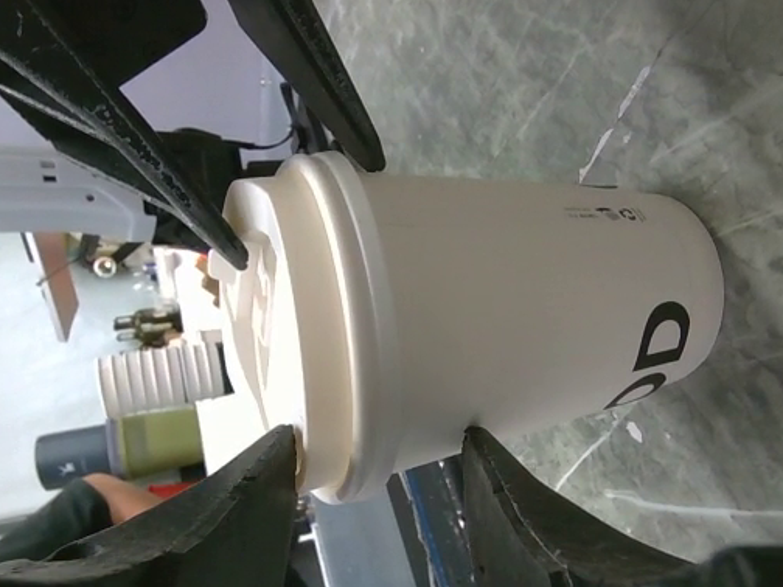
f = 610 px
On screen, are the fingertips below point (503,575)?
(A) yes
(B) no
B
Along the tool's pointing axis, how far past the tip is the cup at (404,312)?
5 millimeters
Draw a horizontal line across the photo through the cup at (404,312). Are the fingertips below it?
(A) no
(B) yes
B
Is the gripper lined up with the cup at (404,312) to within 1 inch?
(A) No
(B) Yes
A
